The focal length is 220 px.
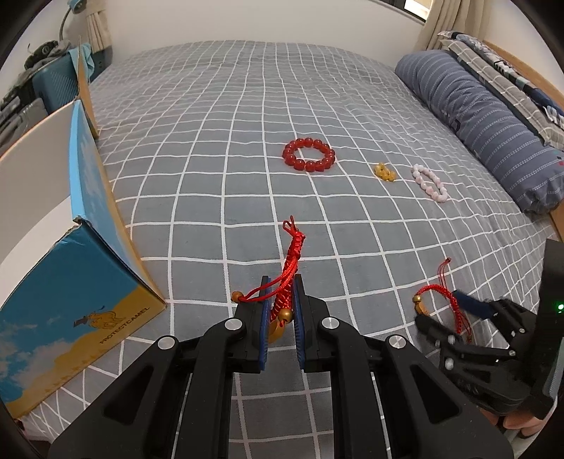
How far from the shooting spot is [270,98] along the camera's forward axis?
411mm

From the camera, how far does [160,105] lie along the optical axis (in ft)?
1.210

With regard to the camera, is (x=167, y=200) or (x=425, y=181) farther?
(x=425, y=181)

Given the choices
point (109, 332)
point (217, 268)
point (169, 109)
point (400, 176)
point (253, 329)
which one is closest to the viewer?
point (253, 329)

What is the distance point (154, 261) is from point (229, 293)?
0.073m

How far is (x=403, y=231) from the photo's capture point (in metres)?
0.218

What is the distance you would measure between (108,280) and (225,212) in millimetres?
134

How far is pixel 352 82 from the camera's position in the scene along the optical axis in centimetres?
61.1

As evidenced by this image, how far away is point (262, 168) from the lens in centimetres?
25.0

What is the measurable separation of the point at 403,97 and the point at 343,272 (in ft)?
2.763

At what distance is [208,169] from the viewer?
0.238 m

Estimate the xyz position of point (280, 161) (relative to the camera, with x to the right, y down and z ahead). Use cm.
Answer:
(0.0, -8.8, 26.4)

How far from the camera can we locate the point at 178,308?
15.0 centimetres

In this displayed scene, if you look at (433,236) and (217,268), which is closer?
(217,268)

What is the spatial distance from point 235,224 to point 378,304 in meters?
0.148

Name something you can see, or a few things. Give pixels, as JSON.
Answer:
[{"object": "pink bead bracelet", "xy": [430, 184]}, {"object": "red cord bracelet", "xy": [291, 268]}, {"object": "red bead bracelet", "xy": [309, 154]}, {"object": "striped pillow", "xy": [494, 117]}]

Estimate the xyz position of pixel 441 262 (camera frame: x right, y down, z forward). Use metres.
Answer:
(0.188, 0.036, 0.201)

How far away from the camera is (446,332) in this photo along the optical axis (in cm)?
12.4
